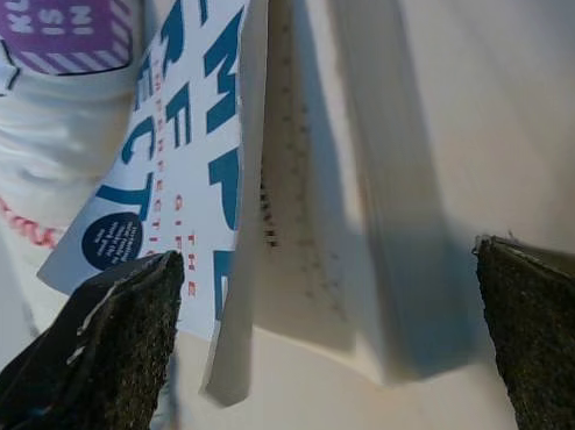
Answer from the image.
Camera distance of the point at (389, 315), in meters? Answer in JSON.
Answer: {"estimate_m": 0.105}
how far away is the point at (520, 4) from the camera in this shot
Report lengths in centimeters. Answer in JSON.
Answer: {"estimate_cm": 8.1}
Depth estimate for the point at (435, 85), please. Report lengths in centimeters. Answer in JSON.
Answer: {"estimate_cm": 9.9}
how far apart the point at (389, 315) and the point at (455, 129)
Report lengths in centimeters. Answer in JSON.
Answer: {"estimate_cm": 4.2}
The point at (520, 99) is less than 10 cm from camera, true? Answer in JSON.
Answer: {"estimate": true}
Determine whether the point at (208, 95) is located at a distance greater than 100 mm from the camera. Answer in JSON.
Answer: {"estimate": true}
